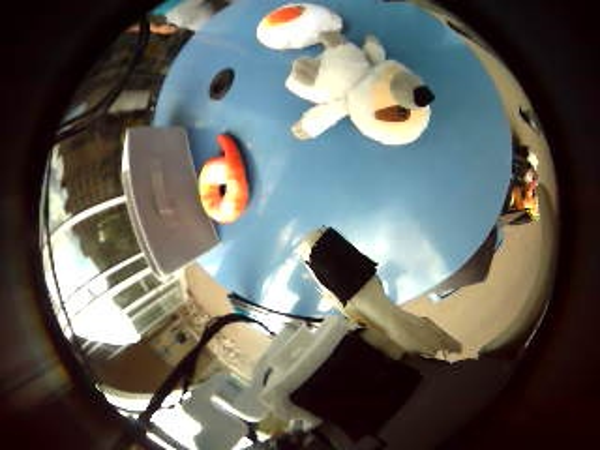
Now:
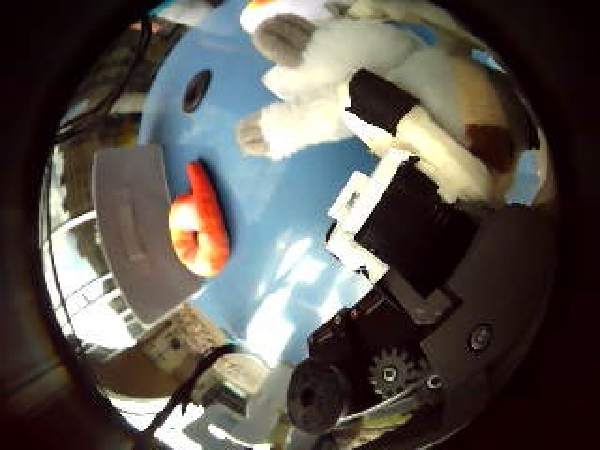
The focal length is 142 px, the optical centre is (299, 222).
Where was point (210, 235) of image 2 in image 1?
[238, 180]
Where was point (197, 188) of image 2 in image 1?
[229, 150]
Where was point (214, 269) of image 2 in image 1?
[237, 210]
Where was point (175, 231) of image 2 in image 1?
[204, 186]
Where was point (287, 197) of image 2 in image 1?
[293, 150]
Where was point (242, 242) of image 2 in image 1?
[260, 189]
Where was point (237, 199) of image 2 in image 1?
[258, 157]
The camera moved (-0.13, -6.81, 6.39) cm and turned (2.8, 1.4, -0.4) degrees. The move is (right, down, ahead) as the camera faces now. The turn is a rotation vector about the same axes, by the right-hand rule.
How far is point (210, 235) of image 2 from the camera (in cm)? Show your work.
In image 1: (238, 180)
Lens distortion: too large to triangulate
Estimated depth ~ 14.0 cm
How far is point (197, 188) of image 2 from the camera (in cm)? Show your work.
In image 1: (229, 150)
Lens distortion: too large to triangulate
Estimated depth ~ 13.7 cm
